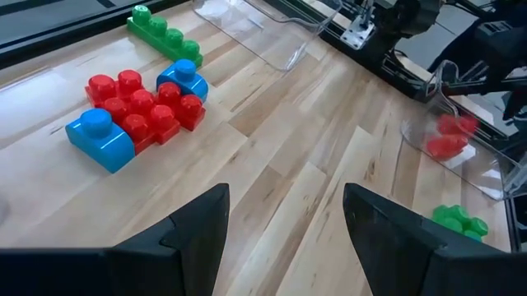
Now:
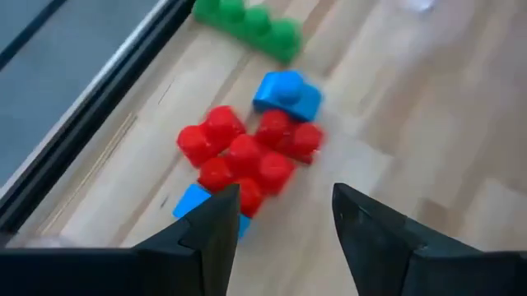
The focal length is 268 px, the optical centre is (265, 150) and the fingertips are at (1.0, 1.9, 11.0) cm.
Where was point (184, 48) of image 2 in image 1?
[112, 42]
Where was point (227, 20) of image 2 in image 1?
[151, 33]
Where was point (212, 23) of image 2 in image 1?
[139, 32]
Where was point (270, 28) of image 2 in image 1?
[181, 43]
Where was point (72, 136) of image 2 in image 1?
out of view
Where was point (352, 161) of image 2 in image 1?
[222, 135]
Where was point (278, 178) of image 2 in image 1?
[165, 119]
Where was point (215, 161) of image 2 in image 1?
[117, 99]
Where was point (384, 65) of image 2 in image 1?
[253, 90]
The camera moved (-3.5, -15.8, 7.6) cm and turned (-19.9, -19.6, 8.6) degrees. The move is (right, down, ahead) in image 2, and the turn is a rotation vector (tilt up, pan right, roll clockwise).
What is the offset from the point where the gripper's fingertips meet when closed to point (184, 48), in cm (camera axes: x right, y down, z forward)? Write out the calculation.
In image 1: (112, 42)
Lens distortion: small
With the camera's turn undone = (112, 42) rotated by (19.9, 19.6, -8.6) degrees = (178, -41)
Disparity in y = -41 - 48 = -89 px
Pixels from centre = -41 - 150 = -191 px
Depth = (focal length * move down - pixels from centre * move ahead) / disparity = (268 * (-15.8) - (-191) * 7.6) / (-89) = (-4234.4 - (-1451.6)) / (-89) = -2782.8 / (-89) = 31.3 cm
Right of the camera = (x - centre x) * depth / focal length = (184 - 265) * 31.3 / 268 = -9.5 cm
Down from the camera = (y - centre y) * depth / focal length = (48 - 150) * 31.3 / 268 = -11.9 cm
From the fingertips = (right, down, depth) - fingertips = (-9.5, -11.9, 31.3) - (1.0, 1.9, 11.0) = (-10.5, -13.8, 20.3) cm
Is that point where the fingertips would close? no
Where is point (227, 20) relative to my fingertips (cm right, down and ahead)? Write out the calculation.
In image 1: (151, 33)
Lens distortion: small
With the camera's turn undone = (151, 33) rotated by (19.9, 19.6, -8.6) degrees = (211, -67)
Disparity in y = -67 - 20 = -87 px
Pixels from centre = -67 - 150 = -217 px
Depth = (focal length * move down - pixels from centre * move ahead) / disparity = (268 * (-15.8) - (-217) * 7.6) / (-87) = (-4234.4 - (-1649.2)) / (-87) = -2585.2 / (-87) = 29.7 cm
Right of the camera = (x - centre x) * depth / focal length = (227 - 265) * 29.7 / 268 = -4.2 cm
Down from the camera = (y - centre y) * depth / focal length = (20 - 150) * 29.7 / 268 = -14.4 cm
From the fingertips = (right, down, depth) - fingertips = (-4.2, -14.4, 29.7) - (1.0, 1.9, 11.0) = (-5.2, -16.3, 18.7) cm
Is that point where the fingertips would close? no
